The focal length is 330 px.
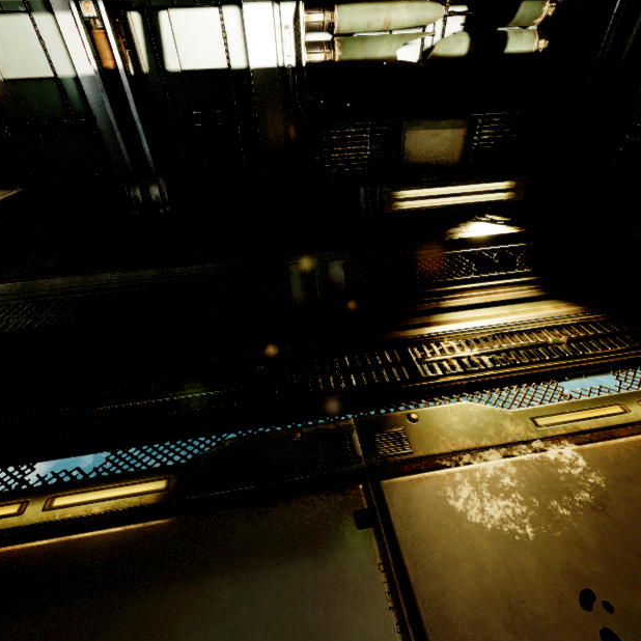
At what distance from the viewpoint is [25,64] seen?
11.2ft

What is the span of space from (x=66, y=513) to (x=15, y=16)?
178 inches

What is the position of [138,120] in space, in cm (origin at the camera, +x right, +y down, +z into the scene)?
(-200, -219, 366)

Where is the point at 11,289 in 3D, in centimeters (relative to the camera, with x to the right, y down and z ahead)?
(-270, -26, 288)

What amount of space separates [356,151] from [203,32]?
2.08m

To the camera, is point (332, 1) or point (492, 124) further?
point (492, 124)

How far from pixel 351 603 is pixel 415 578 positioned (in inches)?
12.3

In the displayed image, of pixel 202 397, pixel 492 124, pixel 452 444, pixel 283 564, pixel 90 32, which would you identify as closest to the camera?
pixel 283 564

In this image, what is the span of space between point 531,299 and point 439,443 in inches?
79.9

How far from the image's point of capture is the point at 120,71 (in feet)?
11.2

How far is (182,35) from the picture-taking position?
11.4 feet

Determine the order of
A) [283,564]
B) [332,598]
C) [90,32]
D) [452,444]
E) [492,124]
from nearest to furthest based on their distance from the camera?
[332,598], [283,564], [452,444], [90,32], [492,124]

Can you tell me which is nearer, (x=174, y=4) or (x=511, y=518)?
(x=511, y=518)

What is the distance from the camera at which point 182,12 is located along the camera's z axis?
3386 millimetres

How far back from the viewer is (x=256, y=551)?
1.60m

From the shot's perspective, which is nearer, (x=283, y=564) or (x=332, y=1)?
(x=283, y=564)

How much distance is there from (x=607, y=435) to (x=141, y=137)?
4.98m

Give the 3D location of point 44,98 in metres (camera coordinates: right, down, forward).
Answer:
(-2.99, -2.40, 3.60)

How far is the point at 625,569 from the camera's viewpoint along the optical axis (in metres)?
1.50

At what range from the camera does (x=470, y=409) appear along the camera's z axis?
7.12 ft

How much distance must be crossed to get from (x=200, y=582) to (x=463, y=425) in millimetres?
1644

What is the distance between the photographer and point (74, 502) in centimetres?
177

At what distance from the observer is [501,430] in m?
2.04
